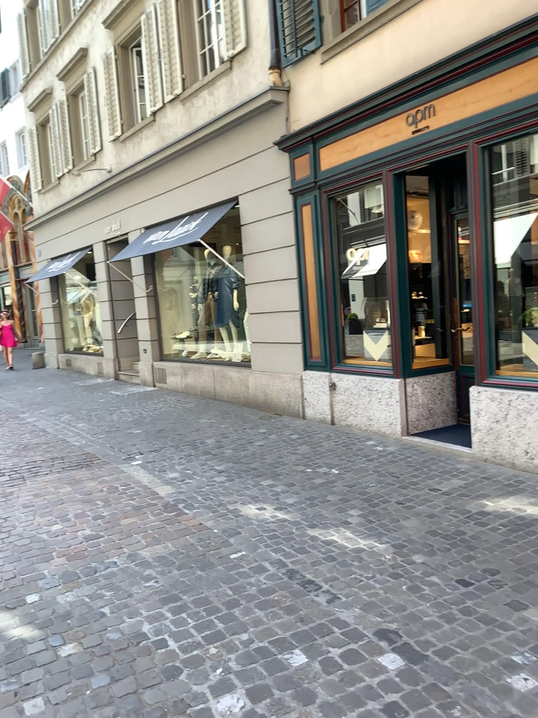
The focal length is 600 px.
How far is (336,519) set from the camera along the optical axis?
4191 millimetres

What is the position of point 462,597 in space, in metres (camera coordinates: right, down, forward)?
(0.98, 1.23, 3.06)

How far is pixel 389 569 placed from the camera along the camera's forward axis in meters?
3.39

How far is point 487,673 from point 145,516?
106 inches

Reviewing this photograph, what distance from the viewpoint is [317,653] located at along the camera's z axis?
8.60 ft

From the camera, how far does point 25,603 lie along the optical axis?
3242 mm

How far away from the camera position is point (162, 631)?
285 centimetres

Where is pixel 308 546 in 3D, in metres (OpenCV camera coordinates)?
(0.24, 1.19, 3.75)

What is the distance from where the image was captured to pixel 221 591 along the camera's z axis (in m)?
3.21

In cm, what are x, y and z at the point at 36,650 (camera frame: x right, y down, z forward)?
(-109, 136, 278)

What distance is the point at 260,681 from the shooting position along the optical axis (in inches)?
96.7

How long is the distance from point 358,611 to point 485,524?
140cm

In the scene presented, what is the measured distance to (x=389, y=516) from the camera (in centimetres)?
419

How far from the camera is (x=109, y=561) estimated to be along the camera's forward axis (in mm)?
3672
